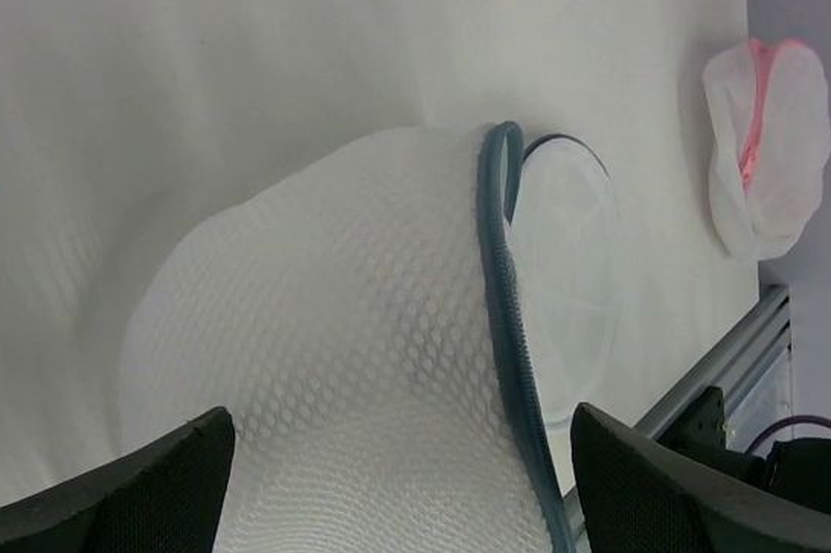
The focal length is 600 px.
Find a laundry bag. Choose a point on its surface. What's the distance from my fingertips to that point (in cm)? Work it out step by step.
Where the fingertips would meet: at (396, 418), depth ≈ 14.9 cm
Laundry bag: at (766, 90), depth ≈ 43.4 cm
Forward = object depth - fingertip depth = 43.4 - 14.9 = 28.5 cm
Right of the fingertips ≈ 26.8 cm
Down from the fingertips ≈ -20.5 cm
Straight-line distance = √(forward² + right² + down²) = √(28.5² + 26.8² + (-20.5)²) = 44.2 cm
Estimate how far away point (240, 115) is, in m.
0.218
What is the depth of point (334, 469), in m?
0.154
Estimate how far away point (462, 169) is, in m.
0.145
